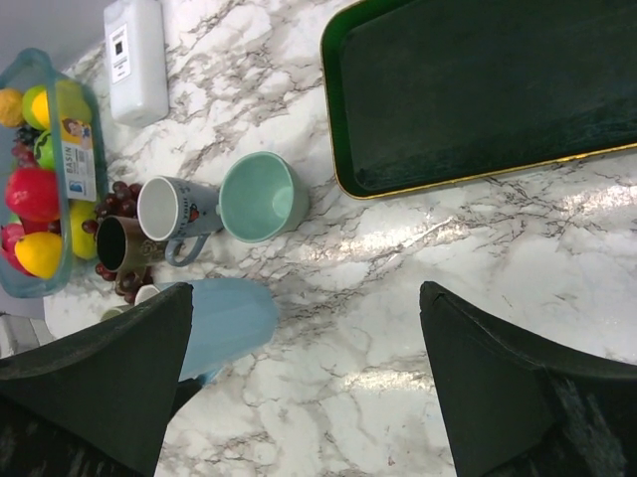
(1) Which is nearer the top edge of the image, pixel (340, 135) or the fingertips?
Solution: Pixel (340, 135) is closer to the top edge than the fingertips.
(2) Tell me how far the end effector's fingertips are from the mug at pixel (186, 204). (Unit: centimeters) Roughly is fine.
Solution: I estimate 29 centimeters.
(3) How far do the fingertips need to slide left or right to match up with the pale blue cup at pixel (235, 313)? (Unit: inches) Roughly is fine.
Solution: For the pale blue cup at pixel (235, 313): 3 inches to the left.
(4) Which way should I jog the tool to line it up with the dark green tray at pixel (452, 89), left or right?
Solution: Right, as far as I can tell.
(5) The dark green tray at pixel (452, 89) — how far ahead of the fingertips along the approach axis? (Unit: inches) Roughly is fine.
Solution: 9 inches.
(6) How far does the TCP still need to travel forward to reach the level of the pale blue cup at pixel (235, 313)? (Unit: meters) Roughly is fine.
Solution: About 0.09 meters along the axis.
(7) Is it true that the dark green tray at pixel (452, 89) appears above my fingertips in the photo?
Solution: Yes.
